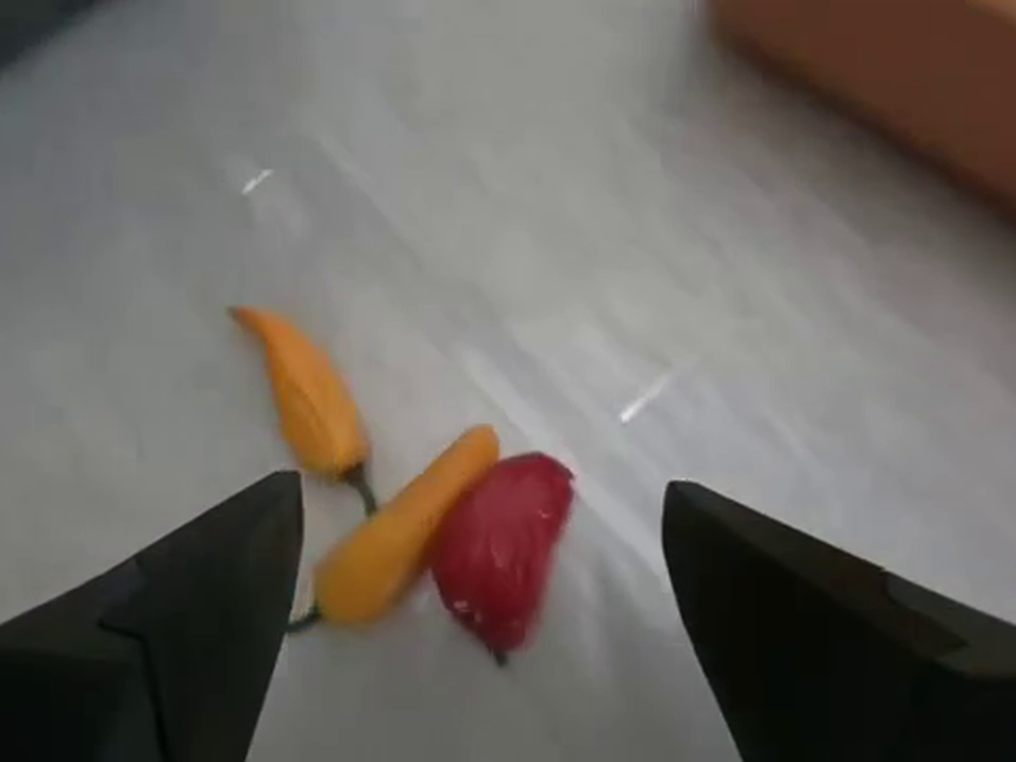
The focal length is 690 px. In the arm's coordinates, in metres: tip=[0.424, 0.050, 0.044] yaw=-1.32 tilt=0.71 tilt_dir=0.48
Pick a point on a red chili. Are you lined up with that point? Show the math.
Red chili: pixel (500, 530)
Going straight down, the gripper lands at: (508, 526)
Gap right in the image ≈ -0.001 m
Gap up in the image ≈ -0.001 m
Image right, in the arm's axes = (cos(yaw), sin(yaw)) = (cos(-1.32), sin(-1.32)) = (0.248, -0.969)
Image up, in the arm's axes = (-sin(yaw), cos(yaw)) = (0.969, 0.248)
Move = gap right × image right + gap up × image up = -0.001 × (0.248, -0.969) + (-0.001) × (0.969, 0.248) = (-0.001, 0.001) m
Target = tip + move = (0.424, 0.050) + (-0.001, 0.001) = (0.423, 0.051) m
Distance to move = √((-0.001)² + 0.001²) = 0.001 m
Lined up (within 0.02 m)? 0.001 < 0.02, so yes
